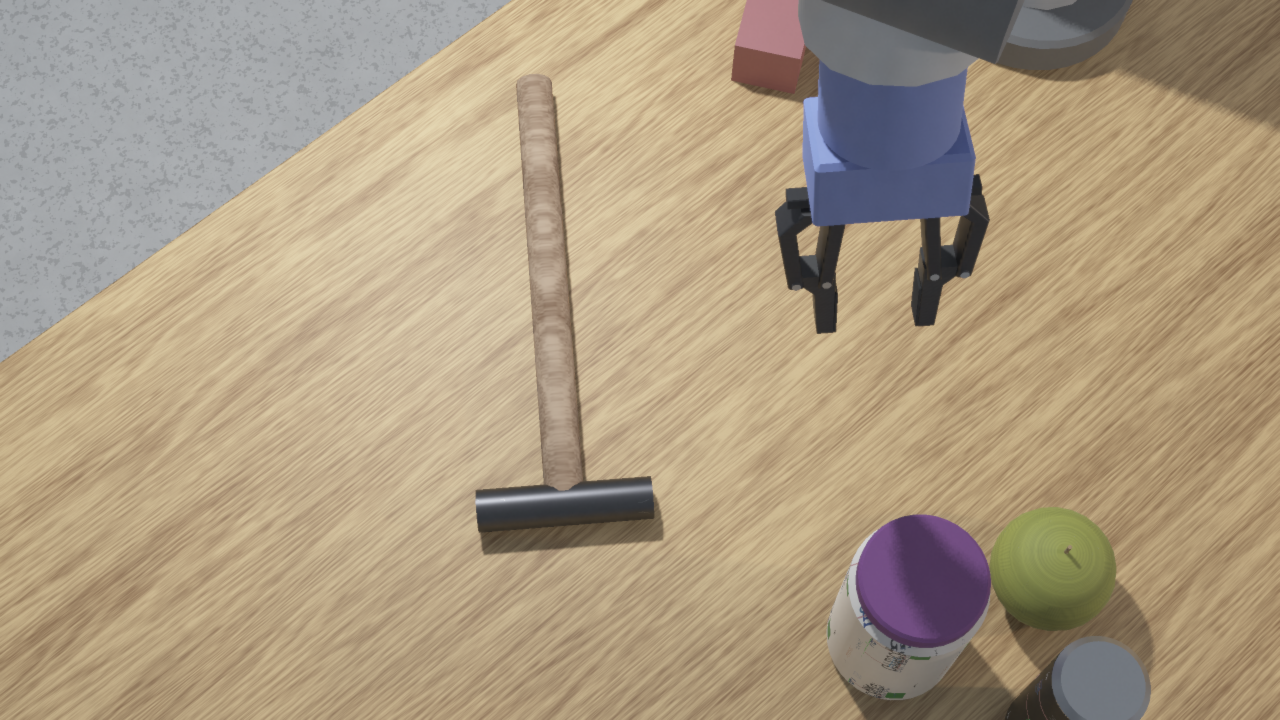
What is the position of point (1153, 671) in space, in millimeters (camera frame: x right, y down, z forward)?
(315, 191, 1061)

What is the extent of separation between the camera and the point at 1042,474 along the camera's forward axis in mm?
1111

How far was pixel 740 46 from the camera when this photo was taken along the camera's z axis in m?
1.185

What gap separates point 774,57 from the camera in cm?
118.7

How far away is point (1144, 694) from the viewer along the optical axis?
36.22 inches

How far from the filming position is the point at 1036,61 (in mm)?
1217

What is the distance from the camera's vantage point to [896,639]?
0.938 metres

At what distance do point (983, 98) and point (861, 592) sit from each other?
43.7cm

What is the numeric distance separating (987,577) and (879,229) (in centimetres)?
31.6

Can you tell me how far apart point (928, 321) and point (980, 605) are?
16.4 cm

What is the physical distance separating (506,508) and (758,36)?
1.224 ft

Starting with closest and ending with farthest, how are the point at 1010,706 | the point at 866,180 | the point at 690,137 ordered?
the point at 866,180, the point at 1010,706, the point at 690,137

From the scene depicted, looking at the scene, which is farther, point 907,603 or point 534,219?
point 534,219

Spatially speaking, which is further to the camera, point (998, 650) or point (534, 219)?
point (534, 219)

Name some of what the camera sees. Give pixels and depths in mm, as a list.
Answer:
- jar [908, 606]: 936 mm

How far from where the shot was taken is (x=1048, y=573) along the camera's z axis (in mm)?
1016

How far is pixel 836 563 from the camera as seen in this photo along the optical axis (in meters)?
1.086

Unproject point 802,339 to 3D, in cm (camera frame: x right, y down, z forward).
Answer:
(10.8, -1.4, 114.7)
